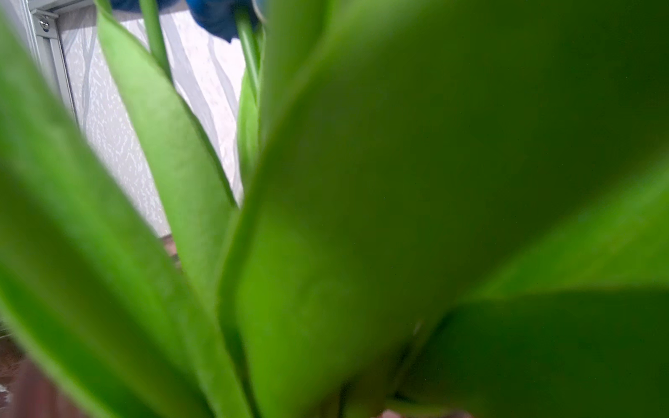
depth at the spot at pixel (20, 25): 0.423 meters
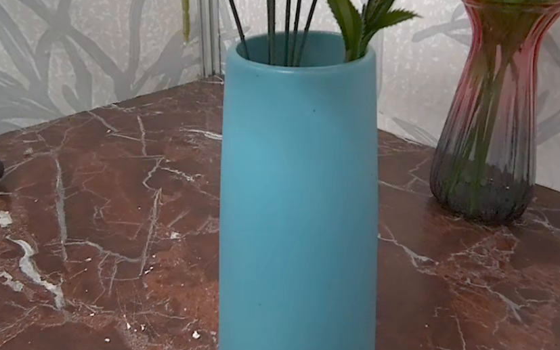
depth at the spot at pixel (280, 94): 0.194 meters
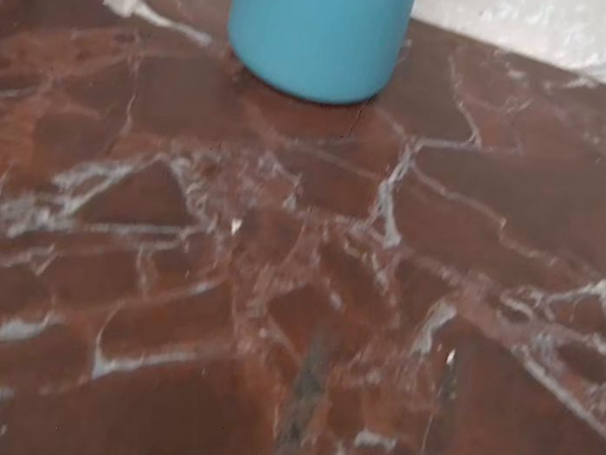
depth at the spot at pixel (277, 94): 0.325 meters
